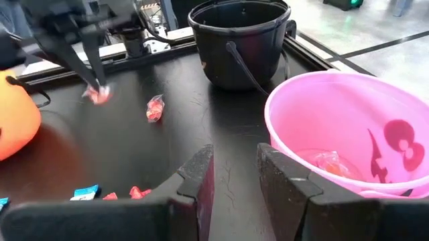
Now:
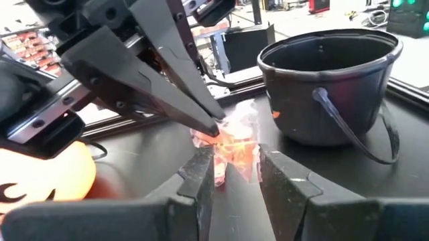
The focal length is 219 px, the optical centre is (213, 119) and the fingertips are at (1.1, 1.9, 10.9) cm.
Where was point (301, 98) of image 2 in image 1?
[219, 49]
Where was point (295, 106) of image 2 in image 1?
[216, 56]
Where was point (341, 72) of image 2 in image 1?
[246, 29]
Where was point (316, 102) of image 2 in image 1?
[229, 53]
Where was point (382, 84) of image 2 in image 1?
[275, 40]
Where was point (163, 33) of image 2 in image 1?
out of view
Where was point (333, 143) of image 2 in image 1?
[243, 88]
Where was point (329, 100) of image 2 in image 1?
[237, 51]
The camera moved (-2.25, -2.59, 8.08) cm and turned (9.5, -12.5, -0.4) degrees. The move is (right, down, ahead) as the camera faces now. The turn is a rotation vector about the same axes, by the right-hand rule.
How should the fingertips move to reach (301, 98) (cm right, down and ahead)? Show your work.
Match in image 1: (219, 49)
Lens distortion: small
Without the rotation = (219, 49) rotated by (-9.5, 12.5, 0.4) degrees = (267, 86)
Shift in x = 267 - 301 = -34 px
Pixels from centre = 267 - 213 = 54 px
Depth = (focal length * move right - pixels from centre * move ahead) / shift = (219 * (-2.25) - 54 * 8.08) / (-34) = (-492.75 - 436.32) / (-34) = -929.07 / (-34) = 27.3 cm
Right of the camera = (x - centre x) * depth / focal length = (301 - 213) * 27.3 / 219 = 11.0 cm
Down from the camera = (y - centre y) * depth / focal length = (98 - 119) * 27.3 / 219 = -2.6 cm
Offset = (right, down, depth) - fingertips = (11.0, -2.6, 27.3) - (1.1, 1.9, 10.9) = (9.9, -4.5, 16.4) cm
Is that point where the fingertips would close? no
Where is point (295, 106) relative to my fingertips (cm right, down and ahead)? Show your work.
Match in image 1: (216, 56)
Lens distortion: small
Without the rotation = (216, 56) rotated by (-9.5, 12.5, 0.4) degrees = (264, 93)
Shift in x = 264 - 295 = -31 px
Pixels from centre = 264 - 213 = 51 px
Depth = (focal length * move right - pixels from centre * move ahead) / shift = (219 * (-2.25) - 51 * 8.08) / (-31) = (-492.75 - 412.08) / (-31) = -904.83 / (-31) = 29.2 cm
Right of the camera = (x - centre x) * depth / focal length = (295 - 213) * 29.2 / 219 = 10.9 cm
Down from the camera = (y - centre y) * depth / focal length = (106 - 119) * 29.2 / 219 = -1.7 cm
Offset = (right, down, depth) - fingertips = (10.9, -1.7, 29.2) - (1.1, 1.9, 10.9) = (9.8, -3.6, 18.3) cm
Is that point where the fingertips would close? no
